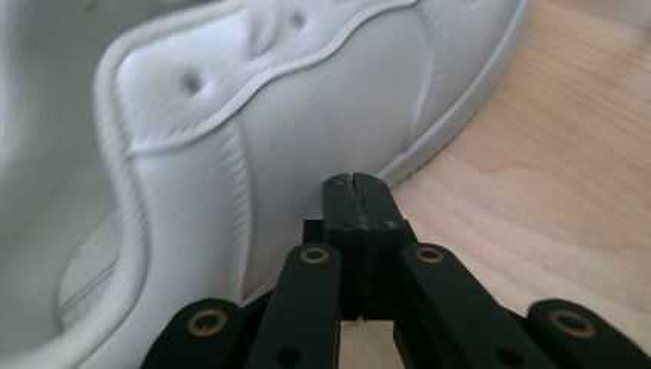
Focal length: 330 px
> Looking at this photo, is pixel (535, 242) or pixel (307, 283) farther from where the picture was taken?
pixel (535, 242)
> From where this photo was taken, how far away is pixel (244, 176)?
8.8 cm
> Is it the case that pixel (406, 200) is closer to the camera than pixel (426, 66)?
nope
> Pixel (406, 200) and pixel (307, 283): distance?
9.6 cm
